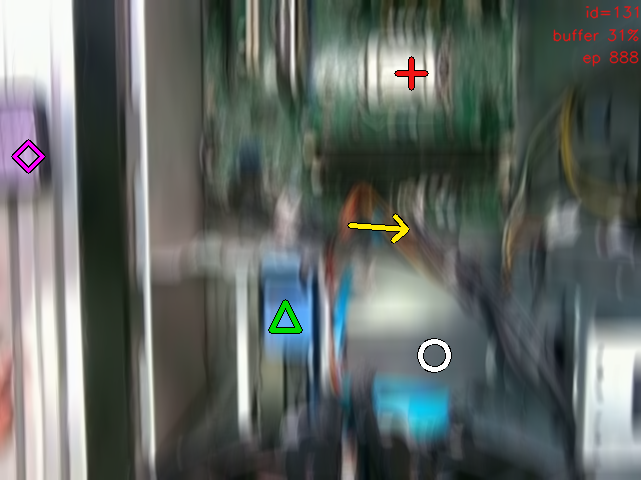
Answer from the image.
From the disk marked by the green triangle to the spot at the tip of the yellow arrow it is 16.6 cm.
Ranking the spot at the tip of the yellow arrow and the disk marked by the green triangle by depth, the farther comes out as the spot at the tip of the yellow arrow.
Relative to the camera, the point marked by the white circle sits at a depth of 33.9 cm.
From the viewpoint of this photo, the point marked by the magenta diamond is 32.3 cm away.
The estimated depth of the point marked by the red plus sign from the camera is 30.6 cm.
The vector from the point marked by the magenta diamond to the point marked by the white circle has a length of 37.8 cm.
